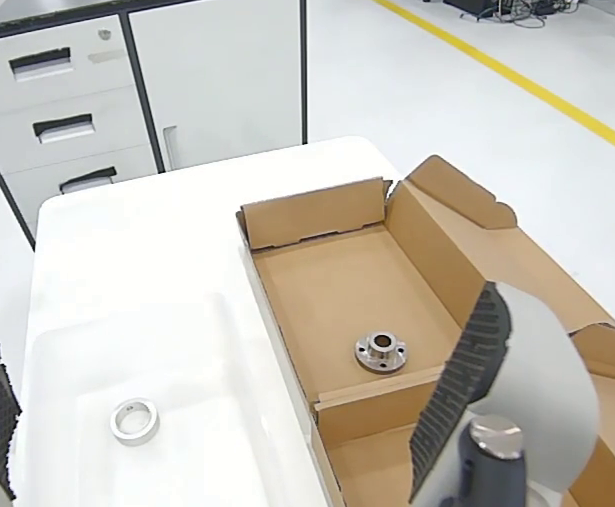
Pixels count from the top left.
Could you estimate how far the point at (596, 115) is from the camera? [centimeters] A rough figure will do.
roughly 240 cm
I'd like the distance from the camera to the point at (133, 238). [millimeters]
roughly 709 mm
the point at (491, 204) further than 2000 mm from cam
no
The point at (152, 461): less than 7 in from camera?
no
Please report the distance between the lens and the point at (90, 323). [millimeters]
roughly 576 mm
